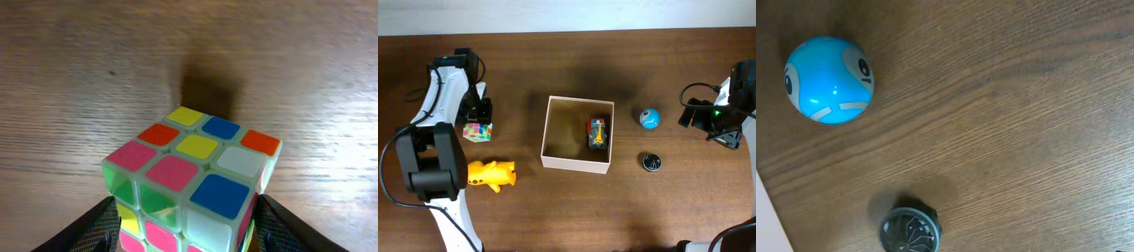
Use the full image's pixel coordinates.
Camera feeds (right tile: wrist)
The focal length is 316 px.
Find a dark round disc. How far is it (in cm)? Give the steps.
Location: (911, 234)
Edge pixels: (886, 215), (938, 250)
Span in pixels = √((938 - 886)² + (250 - 215)²) = 63 px
True span ≈ 5.1 cm
Depth = focal length · true span / span in pixels = 316 · 5.1 / 63 = 25.6 cm
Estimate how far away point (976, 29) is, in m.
0.232
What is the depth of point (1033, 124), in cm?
24.2
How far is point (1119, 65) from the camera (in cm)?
22.1
